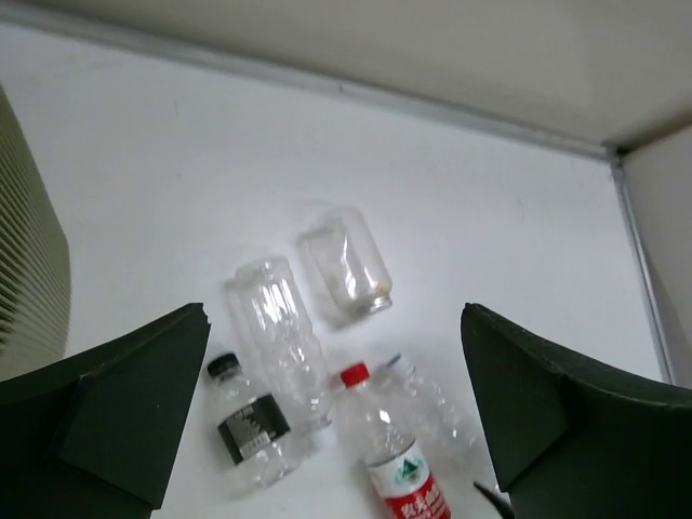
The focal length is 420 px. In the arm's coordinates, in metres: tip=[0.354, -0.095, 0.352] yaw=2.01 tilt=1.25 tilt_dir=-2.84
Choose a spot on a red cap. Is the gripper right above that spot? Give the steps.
Red cap: at (357, 373)
Spot straight below the gripper: (225, 376)
Gap right in the picture ≈ 0.142 m
Gap up in the picture ≈ 0.005 m
Picture right, in the arm's axes = (cos(yaw), sin(yaw)) = (cos(2.01), sin(2.01)) = (-0.425, 0.905)
Picture up, in the arm's axes = (-sin(yaw), cos(yaw)) = (-0.905, -0.425)
Move = gap right * picture right + gap up * picture up = 0.142 * (-0.425, 0.905) + 0.005 * (-0.905, -0.425) = (-0.065, 0.126) m
Goal = tip + move = (0.354, -0.095) + (-0.065, 0.126) = (0.289, 0.031) m
Length of the move = sqrt((-0.065)^2 + 0.126^2) = 0.142 m
Lined up (within 0.02 m)? 0.142 >= 0.02, so no
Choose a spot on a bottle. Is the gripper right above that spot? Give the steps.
Bottle: at (387, 449)
Spot straight below the gripper: (225, 376)
Gap right in the picture ≈ 0.174 m
Gap up in the picture ≈ -0.073 m
Picture right, in the arm's axes = (cos(yaw), sin(yaw)) = (cos(2.01), sin(2.01)) = (-0.425, 0.905)
Picture up, in the arm's axes = (-sin(yaw), cos(yaw)) = (-0.905, -0.425)
Move = gap right * picture right + gap up * picture up = 0.174 * (-0.425, 0.905) + (-0.073) * (-0.905, -0.425) = (-0.008, 0.188) m
Goal = tip + move = (0.354, -0.095) + (-0.008, 0.188) = (0.346, 0.093) m
Length of the move = sqrt((-0.008)^2 + 0.188^2) = 0.188 m
Lined up (within 0.02 m)? 0.188 >= 0.02, so no
